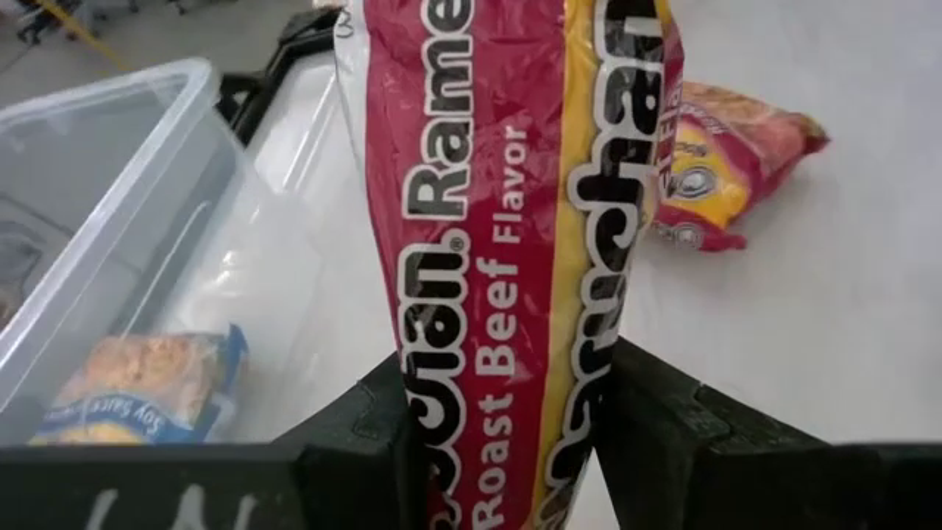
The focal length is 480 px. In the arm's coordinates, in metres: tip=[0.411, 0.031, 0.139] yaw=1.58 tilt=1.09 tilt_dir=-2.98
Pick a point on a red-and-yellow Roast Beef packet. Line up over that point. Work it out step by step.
Red-and-yellow Roast Beef packet: at (508, 249)
Going straight down, the gripper lands at: (518, 353)
Gap right in the image ≈ 0.008 m, after correcting for the viewing angle (in raw pixels, the point is left of the landing spot)
Gap up in the image ≈ -0.011 m, after correcting for the viewing angle (in raw pixels, the point is above the landing spot)
Image right, in the arm's axes = (cos(yaw), sin(yaw)) = (cos(1.58), sin(1.58)) = (-0.009, 1.000)
Image up, in the arm's axes = (-sin(yaw), cos(yaw)) = (-1.000, -0.009)
Move = gap right × image right + gap up × image up = 0.008 × (-0.009, 1.000) + (-0.011) × (-1.000, -0.009) = (0.011, 0.008) m
New position = tip + move = (0.411, 0.031) + (0.011, 0.008) = (0.422, 0.039) m
Length of the move = √(0.011² + 0.008²) = 0.014 m
Lined up before moving (within 0.02 m)? 0.014 < 0.02, so yes
